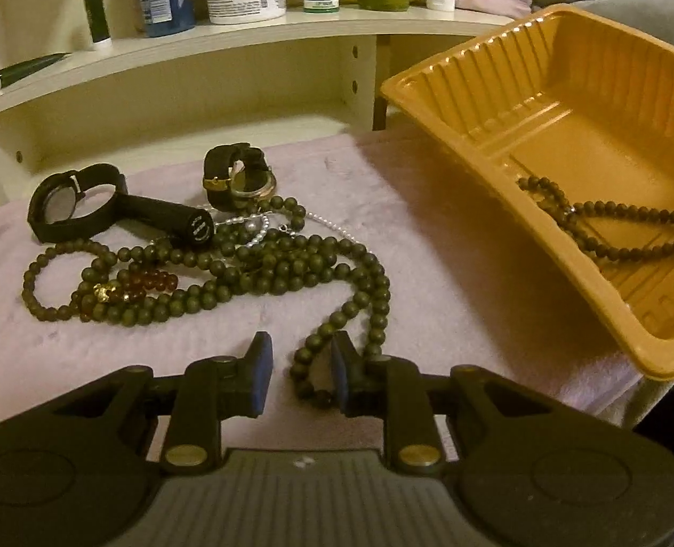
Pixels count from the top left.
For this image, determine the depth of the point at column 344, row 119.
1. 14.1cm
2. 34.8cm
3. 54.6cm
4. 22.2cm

2

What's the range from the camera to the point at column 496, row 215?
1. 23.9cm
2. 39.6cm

1

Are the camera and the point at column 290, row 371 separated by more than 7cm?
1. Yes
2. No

1

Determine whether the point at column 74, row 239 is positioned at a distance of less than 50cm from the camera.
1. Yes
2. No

1

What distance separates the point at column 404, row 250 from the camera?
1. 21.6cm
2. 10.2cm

1

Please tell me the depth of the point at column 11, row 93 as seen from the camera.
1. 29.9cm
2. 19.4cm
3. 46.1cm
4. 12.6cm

2

